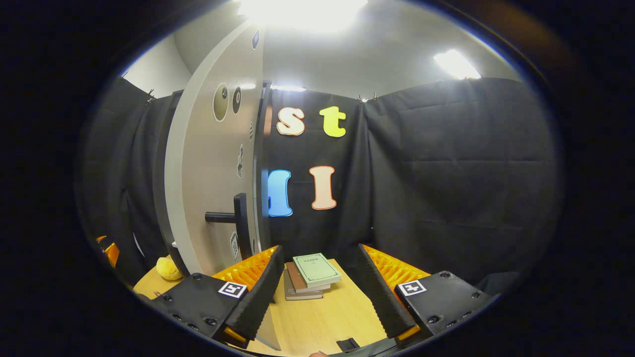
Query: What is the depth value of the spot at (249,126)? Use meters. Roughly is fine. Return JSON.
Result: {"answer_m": 0.31}
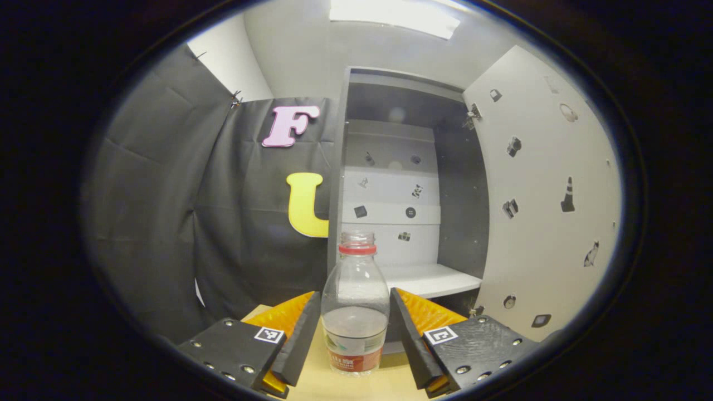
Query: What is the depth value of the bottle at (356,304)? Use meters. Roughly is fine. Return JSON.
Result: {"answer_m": 0.11}
